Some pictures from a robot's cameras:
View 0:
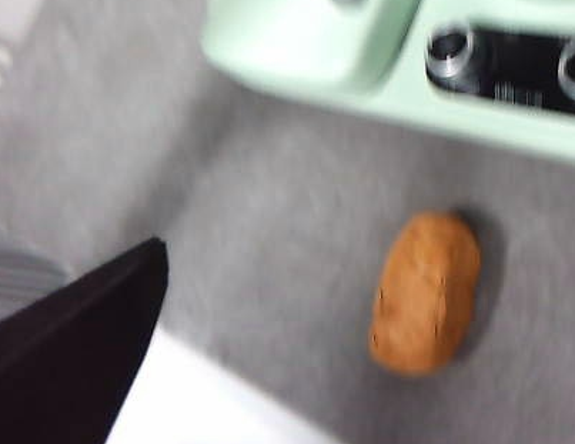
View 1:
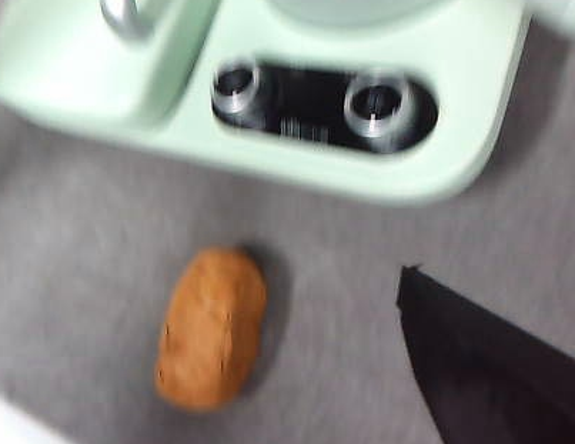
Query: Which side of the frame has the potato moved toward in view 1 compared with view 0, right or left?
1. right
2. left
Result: 2
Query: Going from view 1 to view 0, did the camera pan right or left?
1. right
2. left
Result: 2
